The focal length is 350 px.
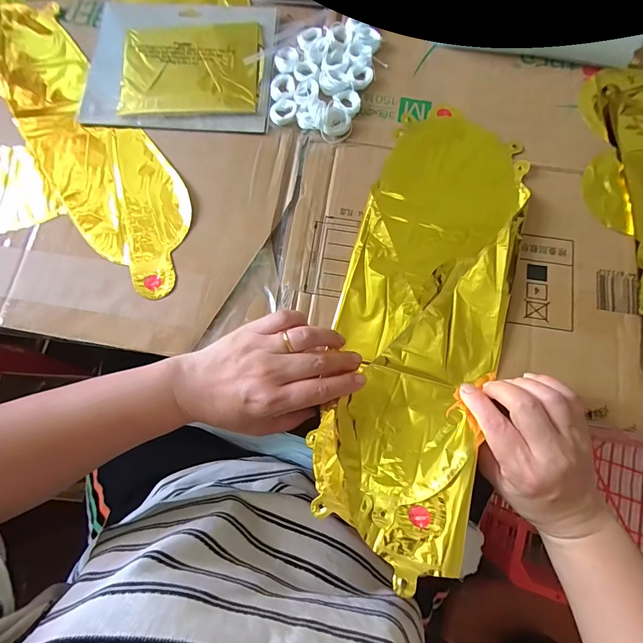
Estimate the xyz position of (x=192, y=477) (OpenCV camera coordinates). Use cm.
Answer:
(-14.2, 17.2, 38.4)

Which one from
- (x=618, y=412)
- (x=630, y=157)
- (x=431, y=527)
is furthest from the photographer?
(x=630, y=157)

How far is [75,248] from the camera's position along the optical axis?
344 millimetres

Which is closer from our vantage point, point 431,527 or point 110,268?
point 431,527

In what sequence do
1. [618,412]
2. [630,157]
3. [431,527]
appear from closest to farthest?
1. [431,527]
2. [618,412]
3. [630,157]

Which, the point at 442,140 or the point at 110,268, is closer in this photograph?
the point at 110,268

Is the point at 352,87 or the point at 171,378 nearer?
the point at 171,378

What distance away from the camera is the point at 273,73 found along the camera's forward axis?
397 millimetres

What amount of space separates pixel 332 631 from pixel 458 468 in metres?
0.140

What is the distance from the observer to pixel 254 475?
1.276ft

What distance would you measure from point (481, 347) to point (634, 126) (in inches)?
11.46

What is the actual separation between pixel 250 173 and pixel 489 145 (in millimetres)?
247

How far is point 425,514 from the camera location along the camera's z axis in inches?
10.27

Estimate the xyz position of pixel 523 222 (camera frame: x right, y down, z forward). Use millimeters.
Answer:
(186, -90, 332)

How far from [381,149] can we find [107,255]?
0.955ft

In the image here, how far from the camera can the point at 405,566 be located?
248 millimetres

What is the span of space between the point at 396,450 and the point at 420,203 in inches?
9.23

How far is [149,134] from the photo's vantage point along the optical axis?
1.227 feet

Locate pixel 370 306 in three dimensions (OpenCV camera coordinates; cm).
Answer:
(4.5, -1.3, 32.5)

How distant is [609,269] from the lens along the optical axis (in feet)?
1.103

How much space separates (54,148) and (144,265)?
17.9 centimetres

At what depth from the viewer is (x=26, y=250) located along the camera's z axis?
13.55 inches

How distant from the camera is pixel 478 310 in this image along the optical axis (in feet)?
1.047
